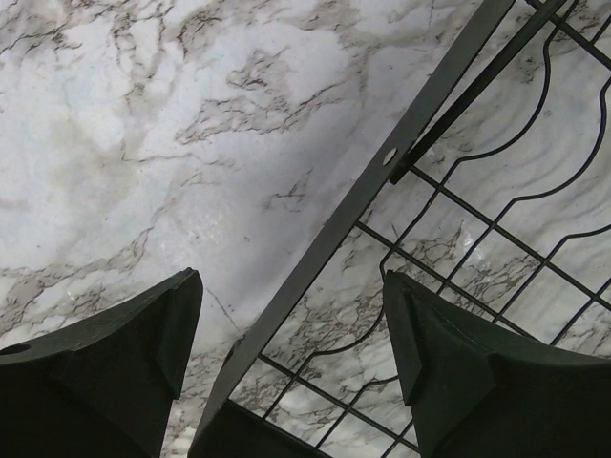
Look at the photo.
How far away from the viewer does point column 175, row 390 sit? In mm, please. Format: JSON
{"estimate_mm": 119}
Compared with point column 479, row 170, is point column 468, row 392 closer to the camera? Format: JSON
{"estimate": true}
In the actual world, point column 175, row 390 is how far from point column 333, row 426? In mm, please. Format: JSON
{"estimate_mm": 154}
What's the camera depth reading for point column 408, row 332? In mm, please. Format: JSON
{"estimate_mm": 115}
